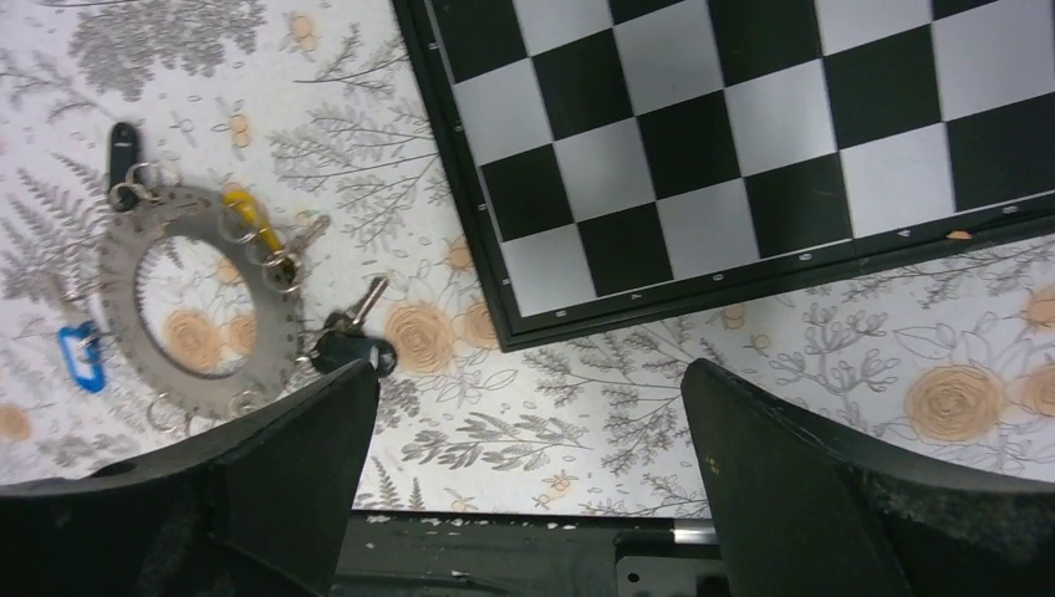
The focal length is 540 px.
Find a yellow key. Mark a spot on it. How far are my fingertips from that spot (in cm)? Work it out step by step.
Where the fingertips would meet: at (529, 371), depth ≈ 14.9 cm
Yellow key: at (239, 199), depth ≈ 28.9 cm
Ahead = object depth - fingertip depth = 28.9 - 14.9 = 14.0 cm
Right of the fingertips ≈ -15.8 cm
Down from the fingertips ≈ -7.5 cm
Straight-line distance = √(ahead² + right² + down²) = √(14.0² + (-15.8)² + (-7.5)²) = 22.4 cm
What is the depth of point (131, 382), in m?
0.34
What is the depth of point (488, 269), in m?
0.25
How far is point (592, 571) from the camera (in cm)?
30.8
